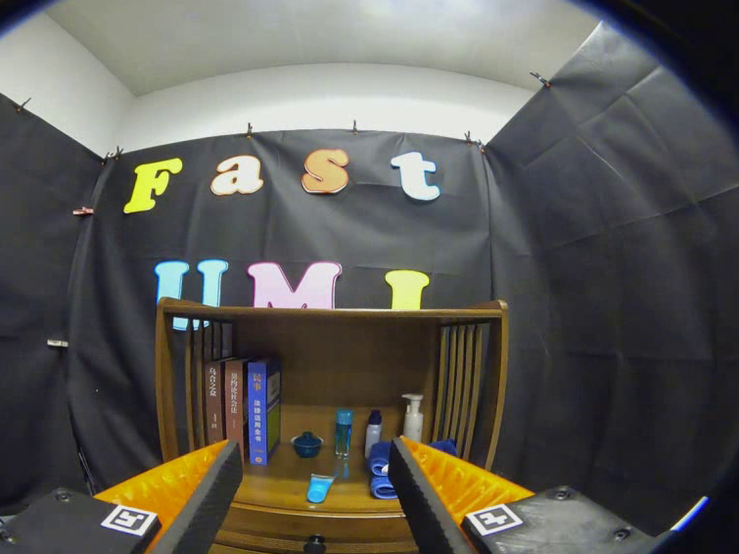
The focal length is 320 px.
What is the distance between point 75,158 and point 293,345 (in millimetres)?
1628

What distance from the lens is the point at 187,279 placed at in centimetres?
108.2

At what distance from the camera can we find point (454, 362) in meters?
0.657

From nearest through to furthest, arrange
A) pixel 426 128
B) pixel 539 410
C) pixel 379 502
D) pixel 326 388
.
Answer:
pixel 379 502, pixel 326 388, pixel 539 410, pixel 426 128

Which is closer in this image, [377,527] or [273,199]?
[377,527]

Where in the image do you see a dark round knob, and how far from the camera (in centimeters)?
[314,545], 33.1 centimeters

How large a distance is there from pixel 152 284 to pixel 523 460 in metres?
1.612

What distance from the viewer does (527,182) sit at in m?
1.151

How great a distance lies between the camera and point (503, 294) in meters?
1.171

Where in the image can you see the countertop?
[280,491]

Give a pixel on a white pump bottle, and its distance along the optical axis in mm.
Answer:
[412,417], 652 mm

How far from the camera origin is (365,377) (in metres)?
0.764

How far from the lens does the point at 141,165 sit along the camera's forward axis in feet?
4.037

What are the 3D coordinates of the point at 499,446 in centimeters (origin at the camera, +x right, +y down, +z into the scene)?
(52.8, 70.2, 98.1)

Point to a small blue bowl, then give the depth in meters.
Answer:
(307, 443), 0.612 meters

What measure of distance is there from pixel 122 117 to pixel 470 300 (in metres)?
2.743

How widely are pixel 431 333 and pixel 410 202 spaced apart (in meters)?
0.687

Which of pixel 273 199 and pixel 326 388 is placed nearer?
pixel 326 388

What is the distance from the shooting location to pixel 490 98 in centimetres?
178.1

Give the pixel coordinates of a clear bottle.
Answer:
(344,433)

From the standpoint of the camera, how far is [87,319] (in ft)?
3.267

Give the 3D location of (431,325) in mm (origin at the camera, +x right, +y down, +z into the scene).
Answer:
(160, 138, 803)
